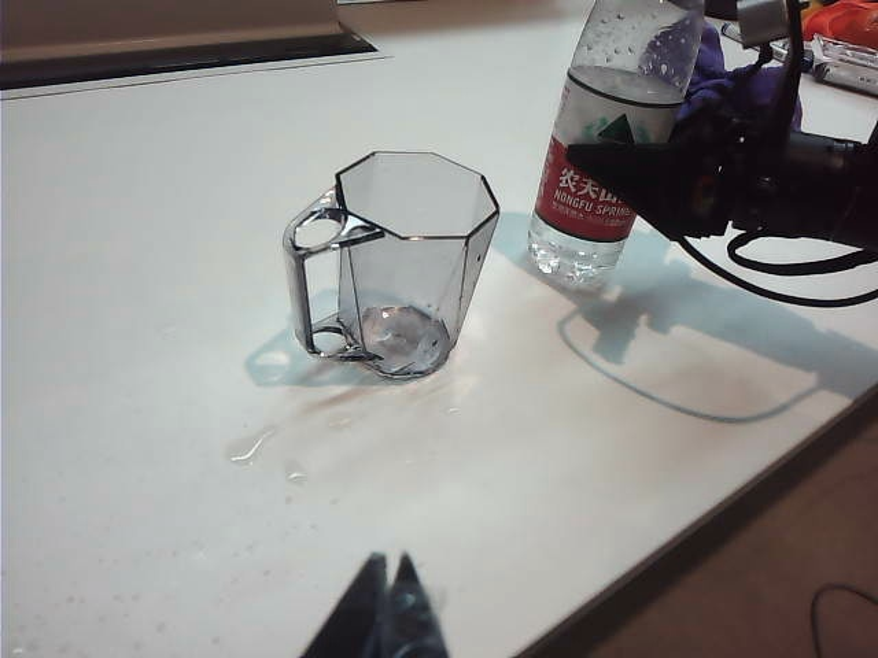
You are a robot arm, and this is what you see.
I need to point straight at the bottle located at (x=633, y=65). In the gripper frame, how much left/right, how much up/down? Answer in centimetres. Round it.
10 right, 4 up
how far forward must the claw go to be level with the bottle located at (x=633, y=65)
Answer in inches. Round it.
12
